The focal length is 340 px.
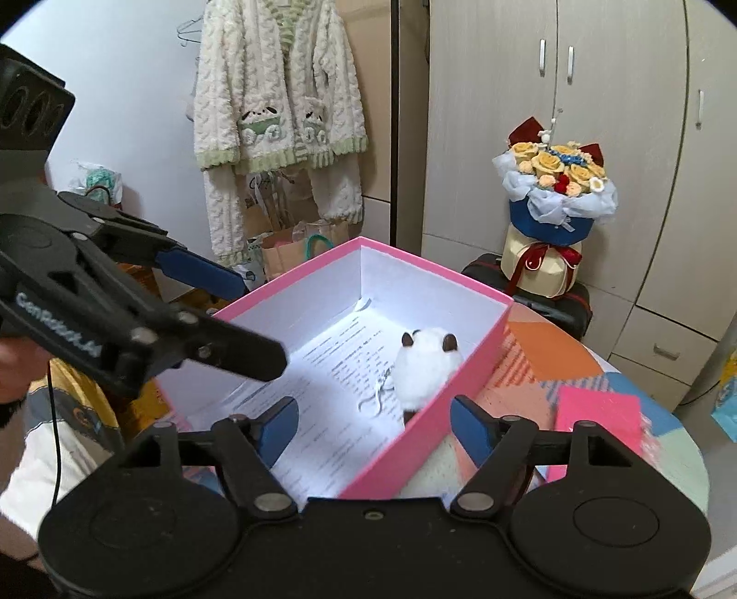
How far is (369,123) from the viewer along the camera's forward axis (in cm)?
105.4

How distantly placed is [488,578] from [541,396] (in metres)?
0.37

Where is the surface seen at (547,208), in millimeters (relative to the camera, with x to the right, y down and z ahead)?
(326, -218, 555)

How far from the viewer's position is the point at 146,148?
1.04 meters

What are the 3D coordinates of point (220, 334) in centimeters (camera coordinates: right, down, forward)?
(-5.6, 0.3, 11.7)

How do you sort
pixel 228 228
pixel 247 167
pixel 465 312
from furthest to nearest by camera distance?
pixel 228 228 → pixel 247 167 → pixel 465 312

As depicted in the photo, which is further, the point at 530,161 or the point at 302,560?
the point at 530,161

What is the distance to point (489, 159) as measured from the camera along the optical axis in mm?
817

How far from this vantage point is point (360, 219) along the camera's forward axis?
4.268 feet

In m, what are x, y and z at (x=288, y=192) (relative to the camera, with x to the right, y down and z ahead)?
(-0.374, -0.585, 1.404)

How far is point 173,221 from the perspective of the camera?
1.31 m

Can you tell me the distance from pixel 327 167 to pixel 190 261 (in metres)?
1.08

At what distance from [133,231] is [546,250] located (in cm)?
74.7

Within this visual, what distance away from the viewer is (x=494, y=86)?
68.8 cm

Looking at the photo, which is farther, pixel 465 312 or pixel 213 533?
pixel 465 312

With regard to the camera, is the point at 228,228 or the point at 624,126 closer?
the point at 624,126

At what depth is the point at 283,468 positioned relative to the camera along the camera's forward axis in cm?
29.2

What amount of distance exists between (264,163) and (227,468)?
0.99 meters

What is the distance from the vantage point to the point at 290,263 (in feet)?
3.73

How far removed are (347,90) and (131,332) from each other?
3.611 ft

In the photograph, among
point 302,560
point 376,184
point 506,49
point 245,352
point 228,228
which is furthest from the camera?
point 376,184

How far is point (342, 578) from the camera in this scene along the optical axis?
39mm

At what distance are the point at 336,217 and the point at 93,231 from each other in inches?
46.42
